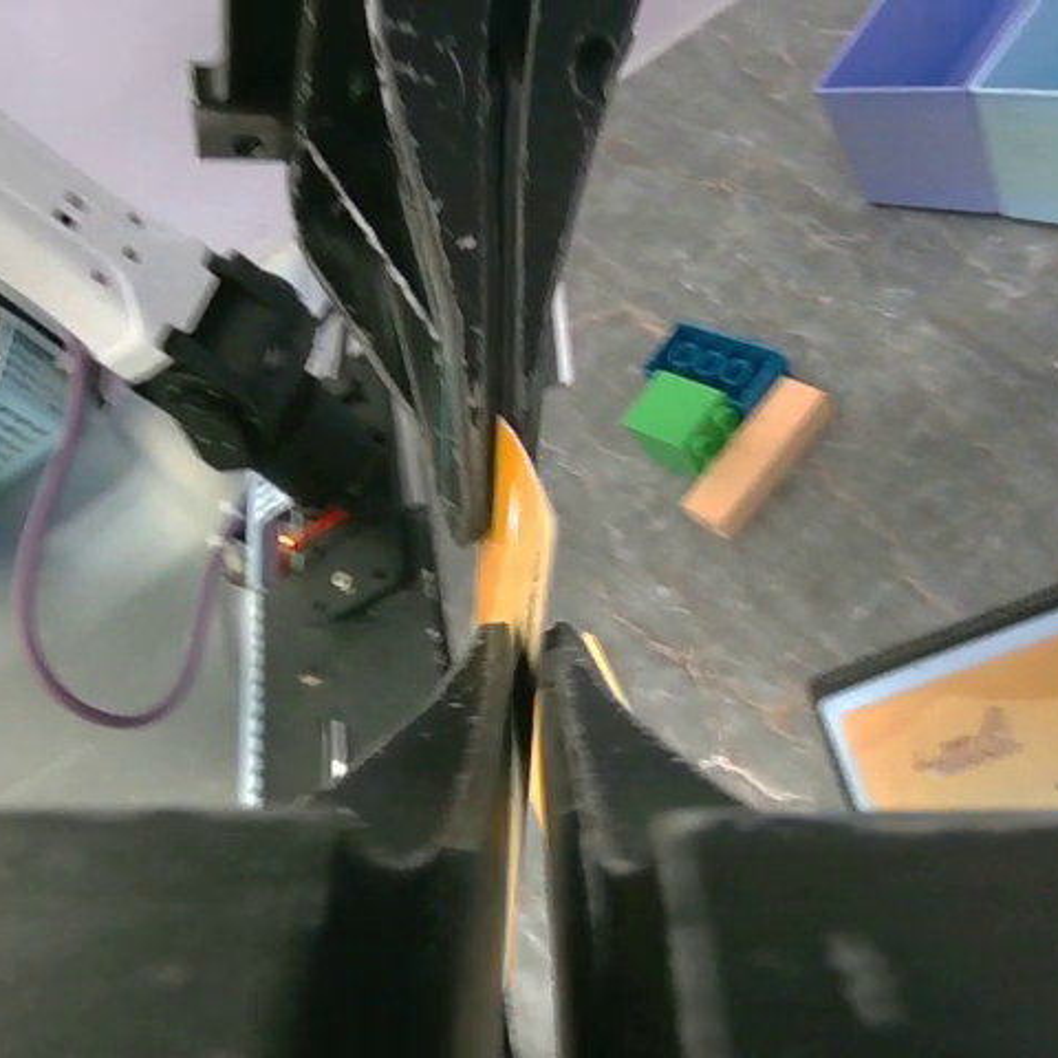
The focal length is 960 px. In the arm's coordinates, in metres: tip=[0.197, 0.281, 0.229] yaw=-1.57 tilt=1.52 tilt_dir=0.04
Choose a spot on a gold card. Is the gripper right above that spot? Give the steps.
Gold card: at (1017, 737)
Going straight down, the gripper lands at: (869, 931)
Gap right in the picture ≈ 0.059 m
Gap up in the picture ≈ 0.050 m
Picture right, in the arm's axes = (cos(yaw), sin(yaw)) = (cos(-1.57), sin(-1.57)) = (0.001, -1.000)
Picture up, in the arm's axes = (-sin(yaw), cos(yaw)) = (1.000, 0.001)
Move = gap right × picture right + gap up × picture up = 0.059 × (0.001, -1.000) + 0.050 × (1.000, 0.001) = (0.050, -0.059) m
Goal = tip + move = (0.197, 0.281) + (0.050, -0.059) = (0.247, 0.222) m
Distance to move = √(0.050² + (-0.059)²) = 0.077 m
Lined up (within 0.02 m)? 0.077 ≥ 0.02, so no
